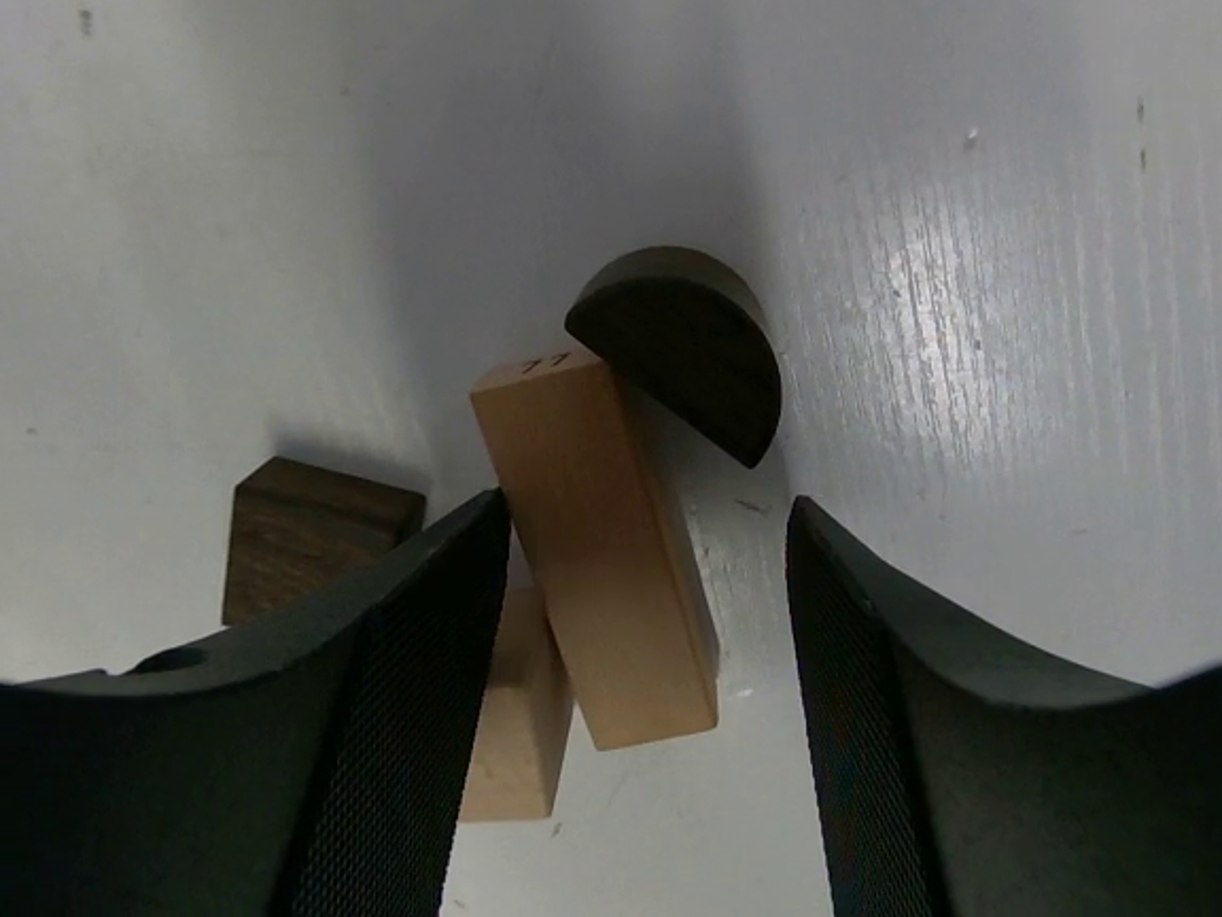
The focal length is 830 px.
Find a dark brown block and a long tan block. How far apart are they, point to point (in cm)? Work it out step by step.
Dark brown block: pixel (308, 523), depth ~ 14.5 cm
Long tan block: pixel (609, 561), depth ~ 14.1 cm
Offset in the image plane ~ 5.3 cm
Depth offset = 14.5 - 14.1 = 0.4 cm
Total distance = sqrt(offset in the image plane**2 + depth offset**2) = sqrt(5.3**2 + 0.4**2) = 5.3 cm
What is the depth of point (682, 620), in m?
0.15
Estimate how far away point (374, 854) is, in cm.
8.8
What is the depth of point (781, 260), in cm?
14.0
